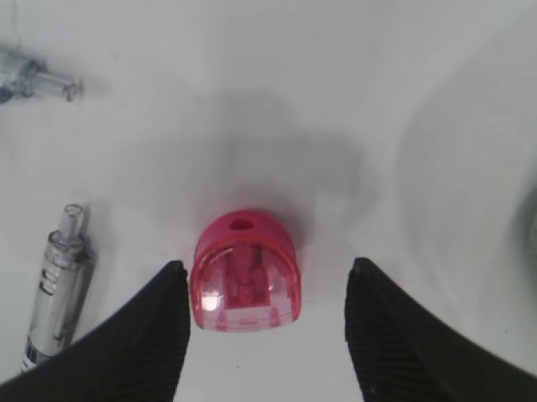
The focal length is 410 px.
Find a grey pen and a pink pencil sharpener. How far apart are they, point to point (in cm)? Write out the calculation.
Grey pen: pixel (59, 284), depth ~ 13.8 cm
Pink pencil sharpener: pixel (245, 271), depth ~ 13.3 cm
Offset in the image plane ~ 6.2 cm
Depth offset = 13.8 - 13.3 = 0.5 cm
Distance = sqrt(offset in the image plane**2 + depth offset**2) = sqrt(6.2**2 + 0.5**2) = 6.2 cm
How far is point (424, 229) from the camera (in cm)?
14.8
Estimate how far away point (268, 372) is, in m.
0.171
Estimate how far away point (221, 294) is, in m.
0.135
